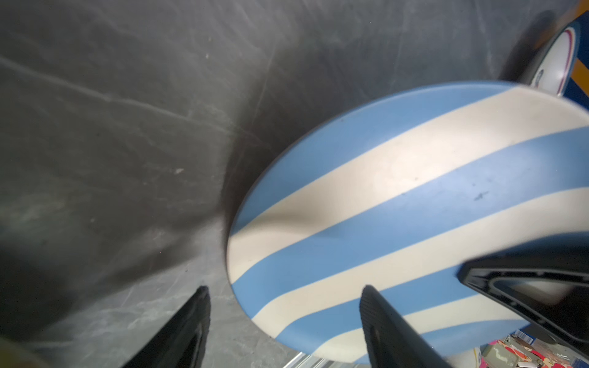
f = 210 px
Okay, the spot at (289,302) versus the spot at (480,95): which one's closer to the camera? spot at (480,95)
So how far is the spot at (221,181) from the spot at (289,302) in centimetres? 8.3
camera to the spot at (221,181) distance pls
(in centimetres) 10.4
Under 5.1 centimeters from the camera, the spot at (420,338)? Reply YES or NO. NO
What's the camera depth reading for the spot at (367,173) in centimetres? 9.3
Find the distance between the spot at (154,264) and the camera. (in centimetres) 10.0
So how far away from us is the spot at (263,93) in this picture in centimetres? 10.1
